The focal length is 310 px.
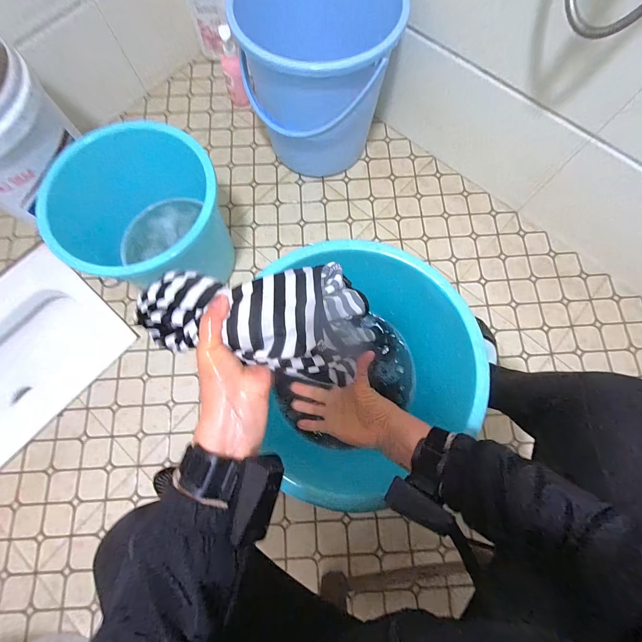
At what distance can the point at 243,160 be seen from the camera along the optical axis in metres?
1.00

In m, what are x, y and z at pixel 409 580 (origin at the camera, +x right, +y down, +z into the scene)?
(0.198, 0.583, 0.700)

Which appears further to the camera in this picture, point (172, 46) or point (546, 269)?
point (172, 46)

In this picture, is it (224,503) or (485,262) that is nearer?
(224,503)

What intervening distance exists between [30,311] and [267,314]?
3.312 ft

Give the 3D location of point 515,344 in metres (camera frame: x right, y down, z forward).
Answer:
(0.512, 0.062, 0.824)

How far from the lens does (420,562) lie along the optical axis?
2.316ft

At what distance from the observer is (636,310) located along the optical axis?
0.86 meters

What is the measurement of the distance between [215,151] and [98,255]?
50.1 cm

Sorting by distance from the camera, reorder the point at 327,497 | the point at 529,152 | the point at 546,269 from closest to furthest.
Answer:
the point at 327,497, the point at 529,152, the point at 546,269

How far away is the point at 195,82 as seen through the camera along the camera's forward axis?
107.1 centimetres

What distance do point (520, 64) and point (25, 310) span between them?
4.611 feet

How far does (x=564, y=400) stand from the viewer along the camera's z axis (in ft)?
1.41

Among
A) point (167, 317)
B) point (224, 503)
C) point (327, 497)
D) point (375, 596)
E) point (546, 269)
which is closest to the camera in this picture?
point (224, 503)

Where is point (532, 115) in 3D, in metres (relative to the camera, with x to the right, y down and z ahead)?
(0.470, -0.456, 0.693)

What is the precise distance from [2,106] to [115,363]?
1.907ft

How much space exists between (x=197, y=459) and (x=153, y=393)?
2.139ft

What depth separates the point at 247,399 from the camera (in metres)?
0.29

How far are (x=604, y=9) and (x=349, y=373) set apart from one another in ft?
2.36

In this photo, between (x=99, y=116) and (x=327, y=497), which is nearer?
(x=327, y=497)

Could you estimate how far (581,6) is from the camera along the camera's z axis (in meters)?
0.50

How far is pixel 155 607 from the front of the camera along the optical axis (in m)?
0.23

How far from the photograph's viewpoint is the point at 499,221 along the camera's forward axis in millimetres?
941
